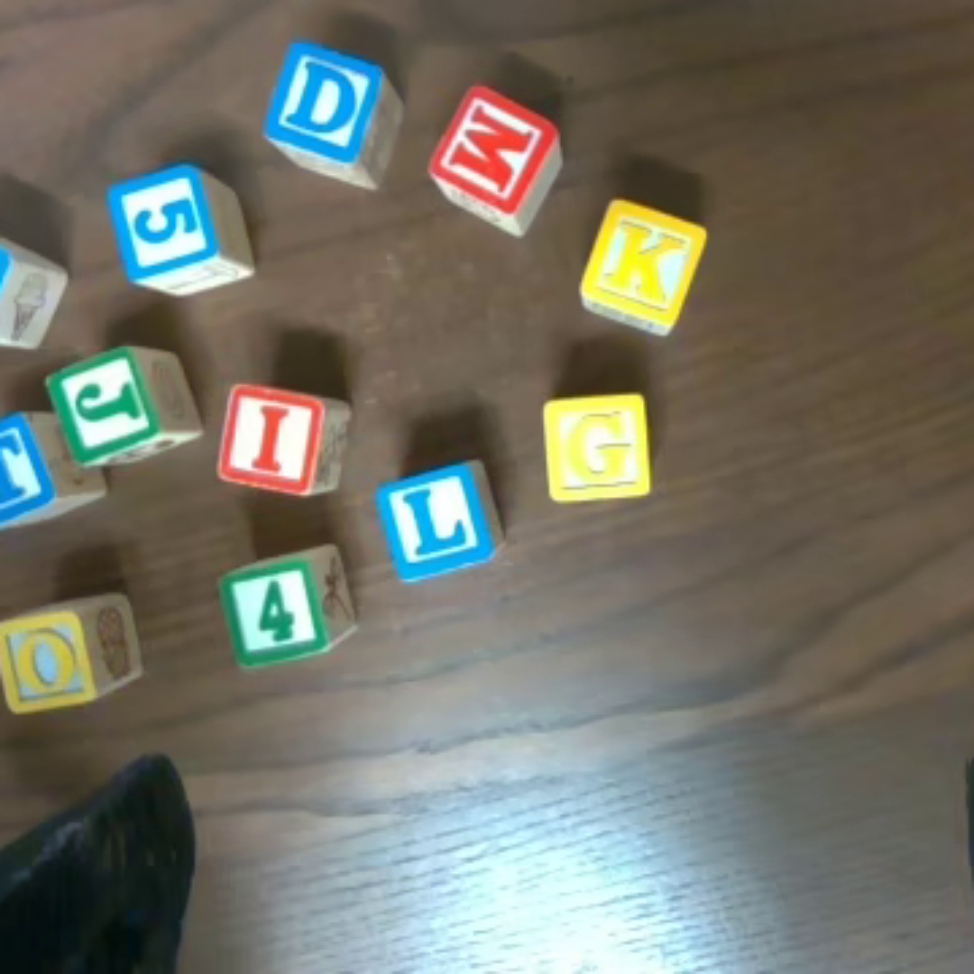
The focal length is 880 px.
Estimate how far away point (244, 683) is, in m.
0.307
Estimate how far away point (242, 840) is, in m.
0.310
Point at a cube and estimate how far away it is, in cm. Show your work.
Pixel: (642, 269)
Opposite edges: (595, 252), (687, 283)
Span in pixels = √((687 − 595)² + (283 − 252)²) = 97 px
Physical span ≈ 2.9 cm
Depth = focal length × physical span ÷ span in pixels = 880 × 2.9 ÷ 97 = 26.3 cm
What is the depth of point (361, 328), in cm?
29.7
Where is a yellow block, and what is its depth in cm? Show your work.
Pixel: (593, 428)
Opposite edges: (548, 452), (648, 444)
Span in pixels = √((648 − 548)² + (452 − 444)²) = 100 px
Physical span ≈ 3.0 cm
Depth = focal length × physical span ÷ span in pixels = 880 × 3.0 ÷ 100 = 26.4 cm
